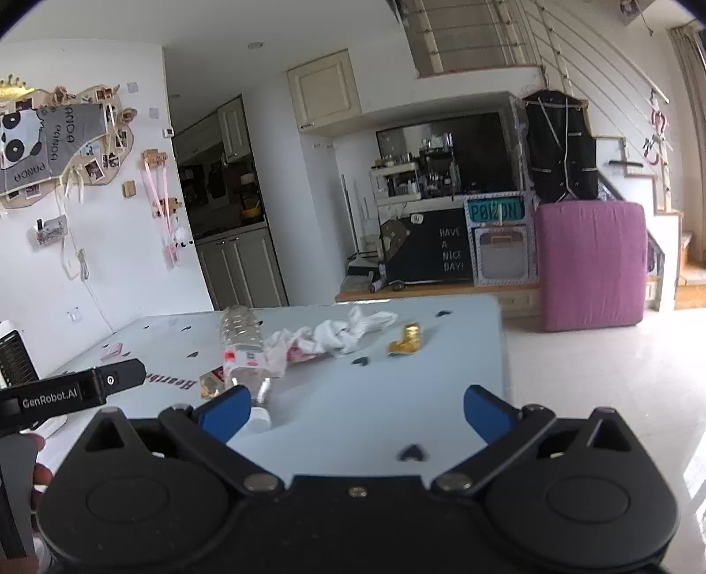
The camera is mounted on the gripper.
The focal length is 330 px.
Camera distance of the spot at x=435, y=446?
29.8 cm
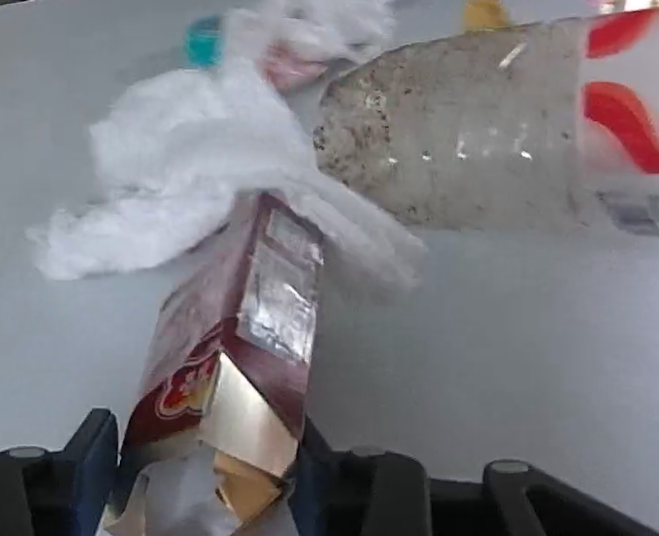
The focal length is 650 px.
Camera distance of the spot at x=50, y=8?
48.1 cm
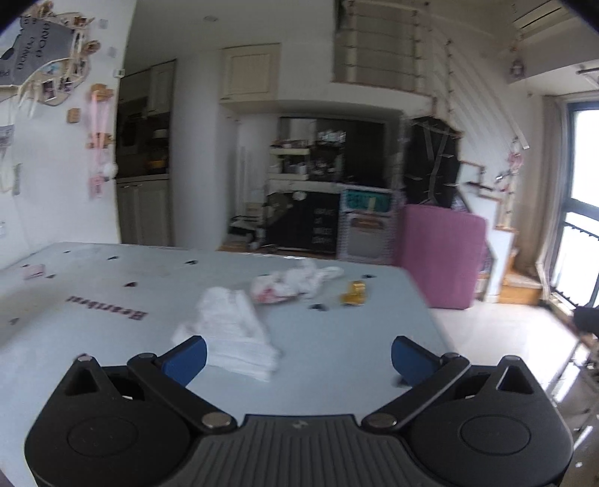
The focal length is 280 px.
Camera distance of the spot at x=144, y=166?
226.1 cm
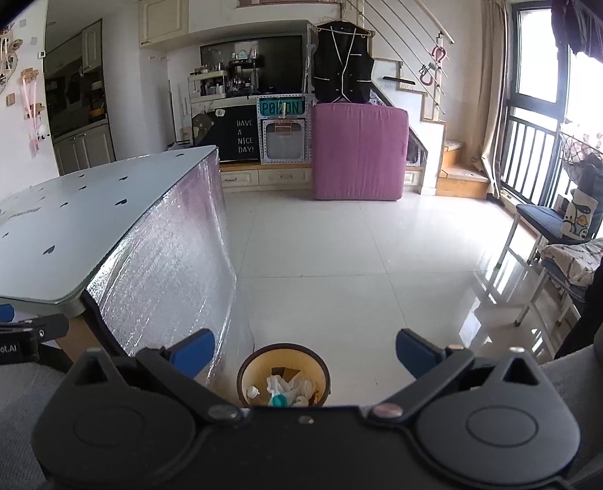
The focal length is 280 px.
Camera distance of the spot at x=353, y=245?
171.7 cm
